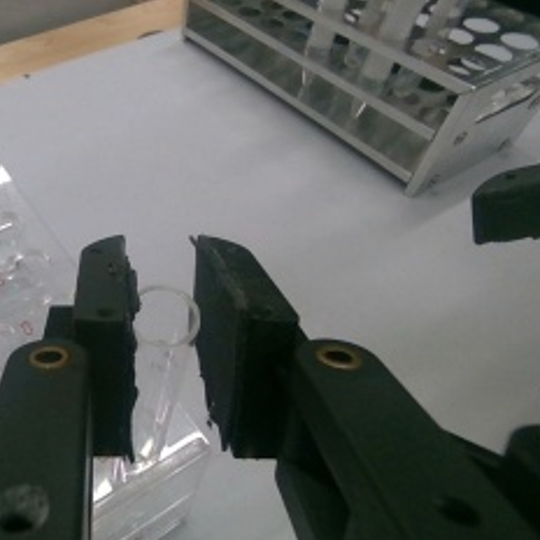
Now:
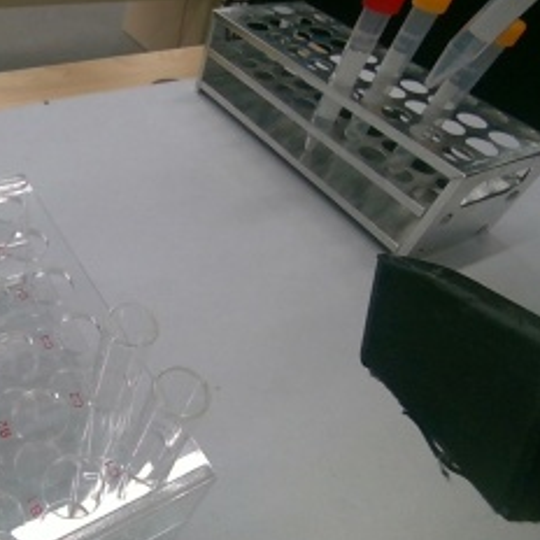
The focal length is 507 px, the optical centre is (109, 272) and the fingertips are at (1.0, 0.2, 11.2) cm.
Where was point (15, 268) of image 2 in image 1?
out of view
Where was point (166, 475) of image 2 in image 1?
[159, 453]
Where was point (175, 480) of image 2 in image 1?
[169, 457]
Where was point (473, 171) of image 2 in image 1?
[485, 81]
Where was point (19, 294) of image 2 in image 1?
out of view
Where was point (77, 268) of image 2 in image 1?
[56, 246]
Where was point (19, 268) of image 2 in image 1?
out of view
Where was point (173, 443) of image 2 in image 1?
[163, 420]
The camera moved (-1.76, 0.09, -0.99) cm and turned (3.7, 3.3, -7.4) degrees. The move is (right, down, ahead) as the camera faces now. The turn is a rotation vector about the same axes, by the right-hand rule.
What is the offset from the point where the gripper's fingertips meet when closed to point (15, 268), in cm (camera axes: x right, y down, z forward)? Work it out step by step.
Match in image 1: out of view, so can't triangulate
Estimated depth ≈ 19.7 cm
Right of the camera = (x - centre x) × depth / focal length = (15 - 109) × 19.7 / 507 = -3.7 cm
Down from the camera = (y - centre y) × depth / focal length = (268 - 272) × 19.7 / 507 = -0.2 cm
From the fingertips = (right, down, depth) - fingertips = (-3.7, -0.2, 19.7) - (1.0, 0.2, 11.2) = (-4.7, -0.4, 8.5) cm
Between the fingers? no
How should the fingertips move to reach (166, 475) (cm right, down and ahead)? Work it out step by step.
Match in image 1: (159, 453)
Lens distortion: small
With the camera's turn undone = (159, 453) rotated by (-3.7, -3.3, 7.4) degrees = (104, 493)
Disparity in x = 104 - 166 = -62 px
Pixels from centre = 104 - 109 = -5 px
Depth = (focal length × move right - pixels from centre × move ahead) / disparity = (507 × (-1.76) - (-5) × (-0.99)) / (-62) = (-892.32 - 4.95) / (-62) = -897.27 / (-62) = 14.5 cm
Right of the camera = (x - centre x) × depth / focal length = (166 - 109) × 14.5 / 507 = 1.6 cm
Down from the camera = (y - centre y) × depth / focal length = (475 - 272) × 14.5 / 507 = 5.8 cm
From the fingertips = (right, down, depth) - fingertips = (1.6, 5.8, 14.5) - (1.0, 0.2, 11.2) = (0.6, 5.6, 3.3) cm
Between the fingers? no
